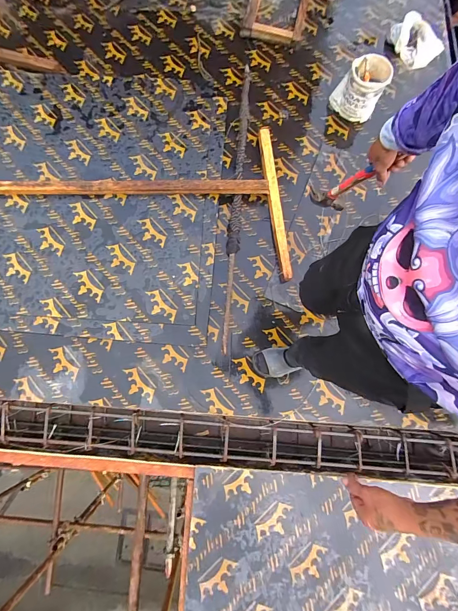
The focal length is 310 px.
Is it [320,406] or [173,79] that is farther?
[173,79]

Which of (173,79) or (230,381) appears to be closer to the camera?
(230,381)

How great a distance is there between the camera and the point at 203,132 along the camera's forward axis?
1465mm

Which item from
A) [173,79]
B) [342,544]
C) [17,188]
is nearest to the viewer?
[342,544]

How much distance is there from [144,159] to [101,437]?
128.3 cm

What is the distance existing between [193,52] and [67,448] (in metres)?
2.00

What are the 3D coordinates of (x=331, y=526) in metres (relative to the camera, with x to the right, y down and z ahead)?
(0.381, 0.829, 1.212)

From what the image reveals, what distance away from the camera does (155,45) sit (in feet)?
5.30

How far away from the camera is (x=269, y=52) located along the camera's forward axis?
1613 millimetres

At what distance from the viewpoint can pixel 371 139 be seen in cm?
155.0

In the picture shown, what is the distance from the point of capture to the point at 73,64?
61.37 inches

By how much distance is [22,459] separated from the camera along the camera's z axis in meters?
1.21

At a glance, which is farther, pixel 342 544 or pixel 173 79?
pixel 173 79

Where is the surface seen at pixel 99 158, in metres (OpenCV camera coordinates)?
(-0.622, -0.701, 1.439)

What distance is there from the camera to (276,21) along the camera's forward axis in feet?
5.36

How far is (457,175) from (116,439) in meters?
1.42

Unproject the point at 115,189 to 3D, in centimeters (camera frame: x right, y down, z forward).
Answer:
(-52.0, -52.5, 137.5)

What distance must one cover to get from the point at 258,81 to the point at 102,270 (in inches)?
49.04

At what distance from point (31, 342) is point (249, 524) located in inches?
44.14

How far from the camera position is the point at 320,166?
150.3 centimetres

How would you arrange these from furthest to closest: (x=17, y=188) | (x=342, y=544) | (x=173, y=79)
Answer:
(x=173, y=79) > (x=17, y=188) > (x=342, y=544)

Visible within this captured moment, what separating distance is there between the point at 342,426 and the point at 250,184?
3.663ft

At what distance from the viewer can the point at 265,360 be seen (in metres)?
1.29
